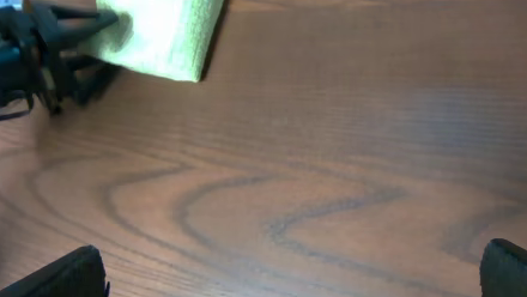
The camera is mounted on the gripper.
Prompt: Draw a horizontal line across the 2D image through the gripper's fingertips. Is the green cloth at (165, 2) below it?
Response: No

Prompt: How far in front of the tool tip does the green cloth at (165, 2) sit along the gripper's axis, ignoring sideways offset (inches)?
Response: Roughly 14.0 inches

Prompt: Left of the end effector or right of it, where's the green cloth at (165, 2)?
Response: Left

